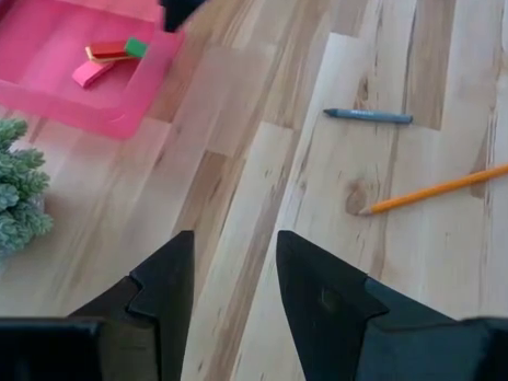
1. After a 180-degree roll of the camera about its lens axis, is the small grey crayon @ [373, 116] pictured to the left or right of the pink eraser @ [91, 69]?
left
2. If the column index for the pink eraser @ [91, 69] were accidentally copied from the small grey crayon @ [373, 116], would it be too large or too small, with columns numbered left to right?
too large
